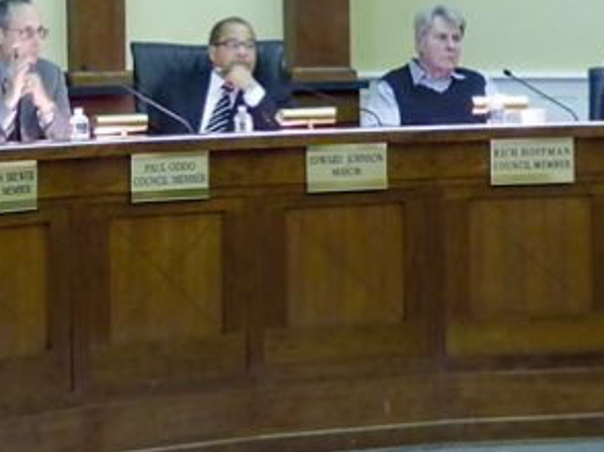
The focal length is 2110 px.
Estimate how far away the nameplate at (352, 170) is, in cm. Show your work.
Edges: (305, 169), (388, 166)
Actual span ≈ 23.5 cm
Apparent span = √((388 - 305)² + (169 - 166)²) = 83 px
Distance = focal length · actual span / apparent span = 2110 · 23.5 / 83 = 597.4 cm
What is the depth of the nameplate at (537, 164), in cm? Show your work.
Edges: (489, 161), (575, 159)
Actual span ≈ 24.7 cm
Apparent span = √((575 - 489)² + (161 - 159)²) = 86 px
Distance = focal length · actual span / apparent span = 2110 · 24.7 / 86 = 606.0 cm
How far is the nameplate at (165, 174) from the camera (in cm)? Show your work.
Edges: (130, 178), (209, 176)
Actual span ≈ 21.8 cm
Apparent span = √((209 - 130)² + (178 - 176)²) = 79 px
Distance = focal length · actual span / apparent span = 2110 · 21.8 / 79 = 582.3 cm
